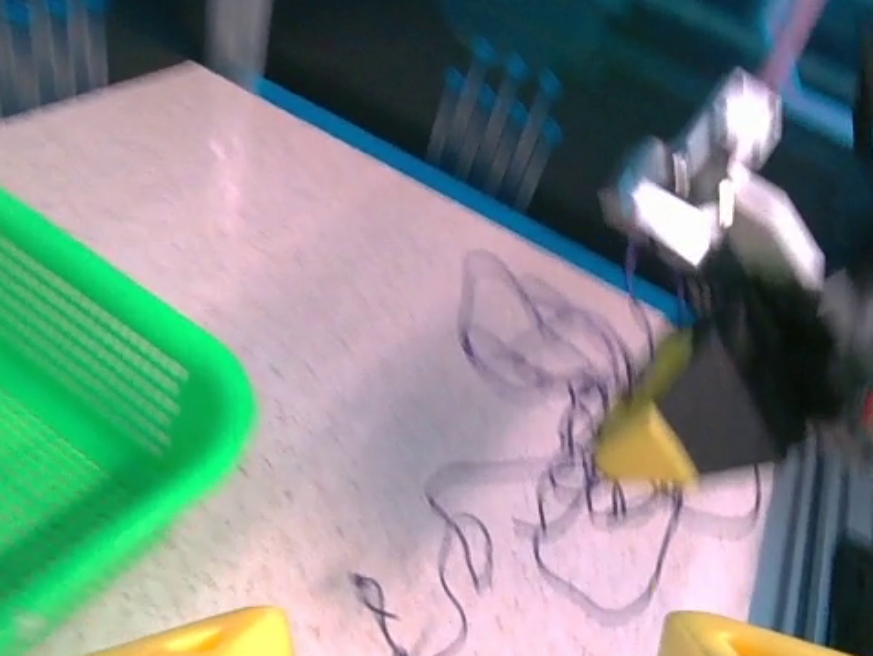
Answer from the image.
Tell me whether the green basket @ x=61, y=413 is left or right of the end effector. Reply in plain English. Measured against the claw, the green basket lies left.
Teleop check — nudging the hand 65 centimetres forward, would it still be short of the green basket? True or false? False
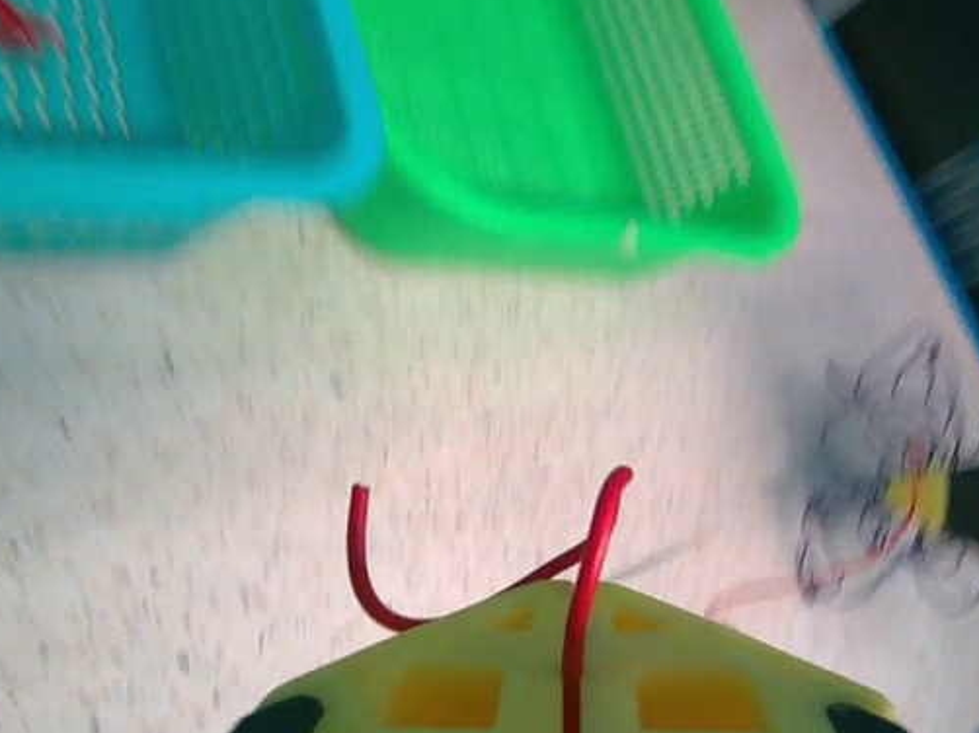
Tell me whether the teal basket @ x=205, y=88 is left or right of the end effector. Reply in plain English. Measured against the claw, the teal basket @ x=205, y=88 lies left.
Teleop check — nudging the hand 48 centimetres forward, would it still be short of the teal basket @ x=205, y=88? True or false? False
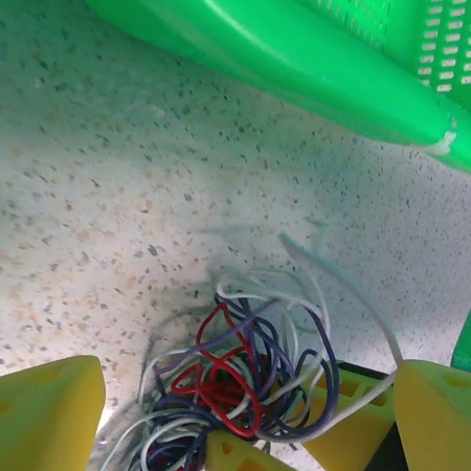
Tell me whether the green basket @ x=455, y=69 is left or right of the end effector. Reply in plain English. Measured against the claw, the green basket lies right.
Teleop check — nudging the hand 10 centimetres forward, would it still be short of the green basket? True or false? True
